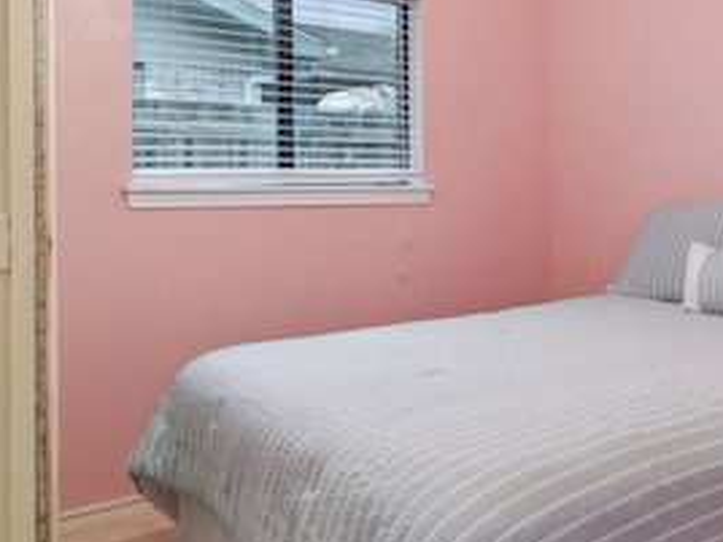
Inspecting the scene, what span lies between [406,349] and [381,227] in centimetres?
126

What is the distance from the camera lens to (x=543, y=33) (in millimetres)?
3617

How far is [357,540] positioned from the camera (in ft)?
4.39

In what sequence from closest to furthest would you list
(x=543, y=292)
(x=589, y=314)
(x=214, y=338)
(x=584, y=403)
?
(x=584, y=403)
(x=589, y=314)
(x=214, y=338)
(x=543, y=292)

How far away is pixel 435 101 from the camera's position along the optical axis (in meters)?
3.36

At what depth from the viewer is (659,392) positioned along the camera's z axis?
154cm

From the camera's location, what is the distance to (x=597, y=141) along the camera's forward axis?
3.40 meters

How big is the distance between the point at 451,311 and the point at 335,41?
125 centimetres

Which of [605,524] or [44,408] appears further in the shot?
[44,408]

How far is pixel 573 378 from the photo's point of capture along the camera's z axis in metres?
1.70

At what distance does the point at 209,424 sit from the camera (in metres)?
1.95

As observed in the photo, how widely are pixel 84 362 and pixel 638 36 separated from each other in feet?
8.00

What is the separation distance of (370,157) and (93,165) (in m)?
1.07

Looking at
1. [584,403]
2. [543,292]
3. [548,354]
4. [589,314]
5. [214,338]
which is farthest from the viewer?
[543,292]

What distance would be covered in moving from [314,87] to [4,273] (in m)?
1.85

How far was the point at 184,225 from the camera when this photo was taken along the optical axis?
2.93 meters

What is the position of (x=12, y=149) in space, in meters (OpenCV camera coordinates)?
(-0.60, -0.22, 1.52)

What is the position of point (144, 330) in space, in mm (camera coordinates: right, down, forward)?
(-709, 186, 2904)

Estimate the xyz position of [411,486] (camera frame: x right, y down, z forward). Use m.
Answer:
(0.09, 0.33, 1.28)

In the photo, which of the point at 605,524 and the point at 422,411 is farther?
the point at 422,411

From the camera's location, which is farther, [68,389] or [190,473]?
[68,389]

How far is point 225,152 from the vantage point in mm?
3037

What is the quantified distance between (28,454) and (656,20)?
106 inches
